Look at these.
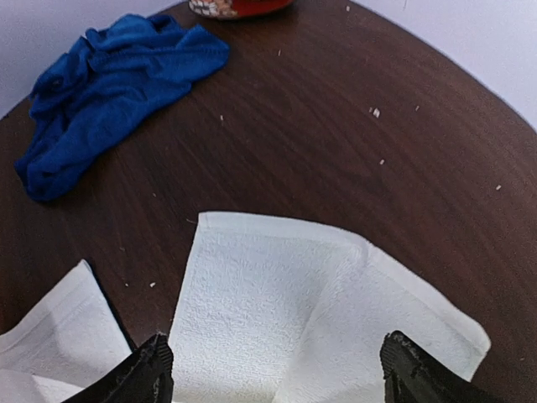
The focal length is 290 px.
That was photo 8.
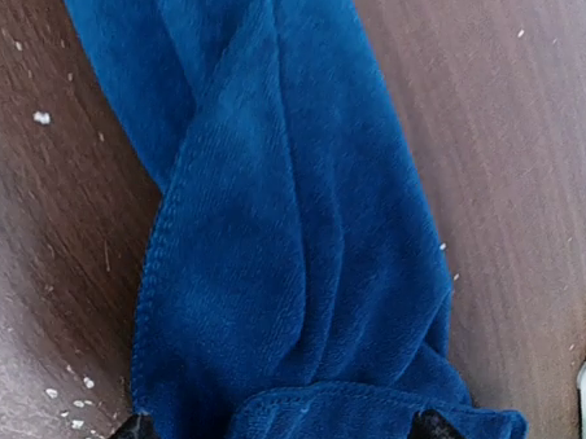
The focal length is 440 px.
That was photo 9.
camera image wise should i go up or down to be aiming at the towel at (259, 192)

Up

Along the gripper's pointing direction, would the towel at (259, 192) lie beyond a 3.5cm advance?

Yes

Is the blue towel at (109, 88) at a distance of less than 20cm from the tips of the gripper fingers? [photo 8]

No

